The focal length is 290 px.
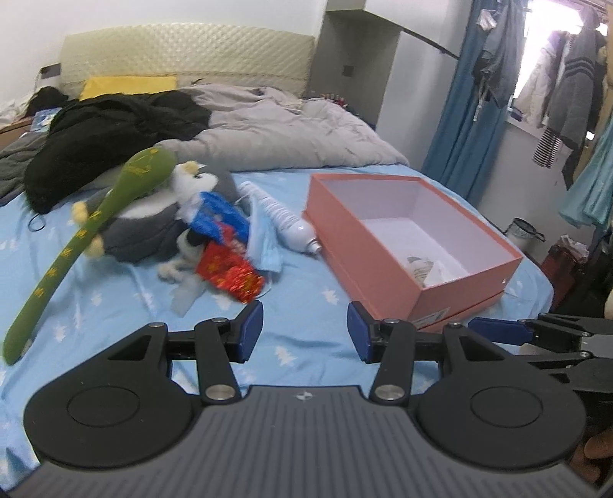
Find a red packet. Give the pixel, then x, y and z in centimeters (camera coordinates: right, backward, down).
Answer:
(230, 272), at (-11.3, -41.4, 4.7)

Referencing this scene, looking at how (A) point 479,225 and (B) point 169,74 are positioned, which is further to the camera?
(B) point 169,74

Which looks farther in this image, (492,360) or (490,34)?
(490,34)

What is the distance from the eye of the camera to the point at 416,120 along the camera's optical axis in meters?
2.124

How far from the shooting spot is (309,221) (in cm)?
57.2

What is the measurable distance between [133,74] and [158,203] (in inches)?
64.33

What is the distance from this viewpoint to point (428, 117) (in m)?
2.156

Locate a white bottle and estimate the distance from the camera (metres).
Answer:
[284, 218], 0.531 metres

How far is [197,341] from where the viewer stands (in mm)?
83

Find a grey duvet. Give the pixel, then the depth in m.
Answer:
[287, 130], 0.814 m

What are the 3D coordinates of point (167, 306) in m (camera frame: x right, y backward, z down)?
(-0.196, -0.366, 0.093)

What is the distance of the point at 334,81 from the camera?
206.7 cm

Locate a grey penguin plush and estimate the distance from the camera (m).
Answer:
(153,226), 0.409 m

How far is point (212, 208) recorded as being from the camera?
1.405 ft

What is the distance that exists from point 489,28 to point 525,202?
4.539 feet

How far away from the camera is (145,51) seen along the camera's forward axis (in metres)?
1.320

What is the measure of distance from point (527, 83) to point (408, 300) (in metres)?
1.714

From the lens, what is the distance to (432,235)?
0.656 metres

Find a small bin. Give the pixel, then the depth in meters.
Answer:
(521, 230), 1.698 meters

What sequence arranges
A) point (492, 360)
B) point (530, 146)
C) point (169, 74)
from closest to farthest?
point (492, 360), point (169, 74), point (530, 146)

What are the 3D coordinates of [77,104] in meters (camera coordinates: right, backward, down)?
(-0.626, -0.527, -0.375)

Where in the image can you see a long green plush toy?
(127, 184)

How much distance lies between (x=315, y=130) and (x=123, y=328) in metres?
0.981
